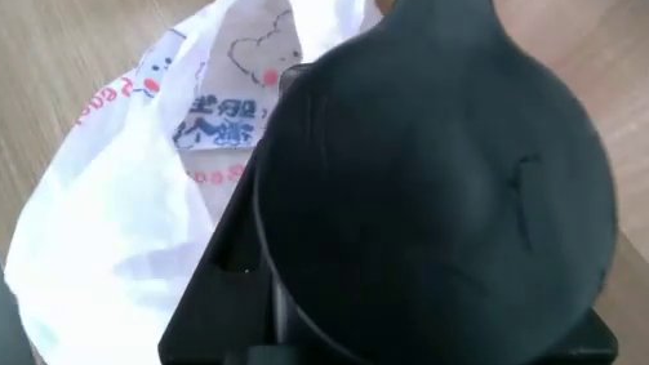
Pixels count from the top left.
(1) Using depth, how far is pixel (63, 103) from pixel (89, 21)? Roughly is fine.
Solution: 8 cm.
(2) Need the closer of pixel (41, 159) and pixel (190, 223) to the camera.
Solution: Pixel (190, 223).
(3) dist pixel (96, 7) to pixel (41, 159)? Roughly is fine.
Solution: 14 cm.
